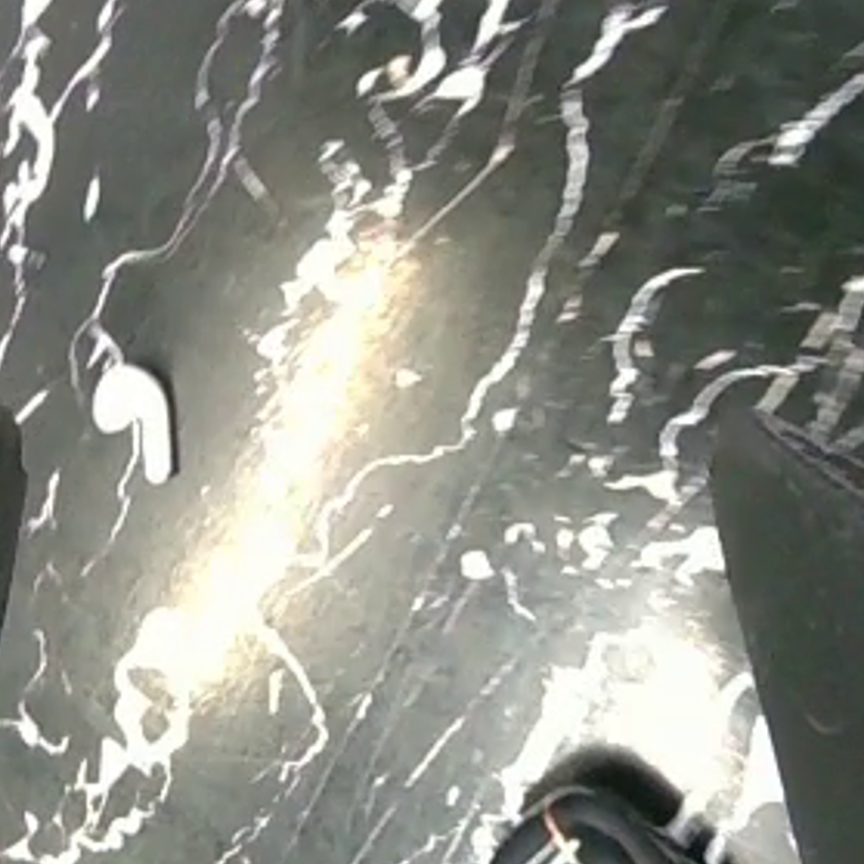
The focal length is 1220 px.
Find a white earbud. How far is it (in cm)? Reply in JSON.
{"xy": [128, 397], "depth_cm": 32.6}
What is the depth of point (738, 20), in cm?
27.8
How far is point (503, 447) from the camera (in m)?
0.295
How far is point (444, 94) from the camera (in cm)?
30.2
